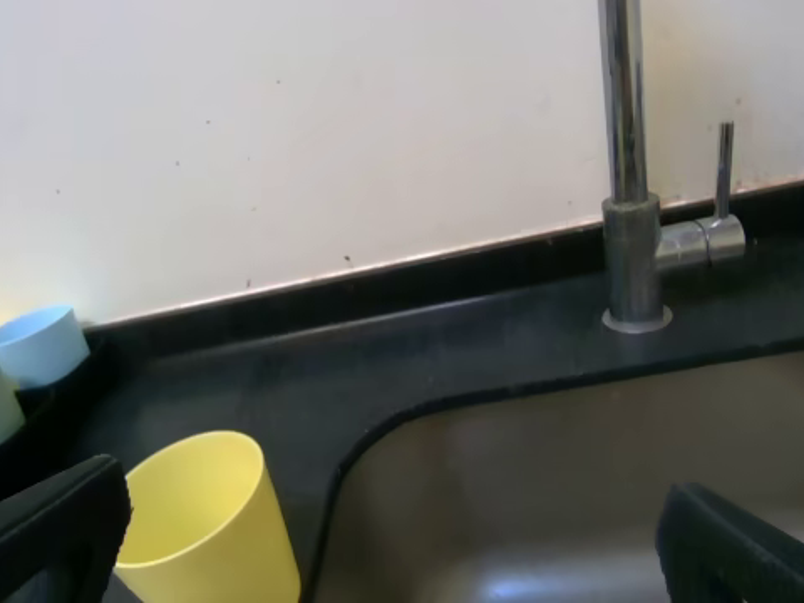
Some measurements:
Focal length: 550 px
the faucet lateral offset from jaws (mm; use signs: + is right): 167
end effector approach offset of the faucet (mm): 274
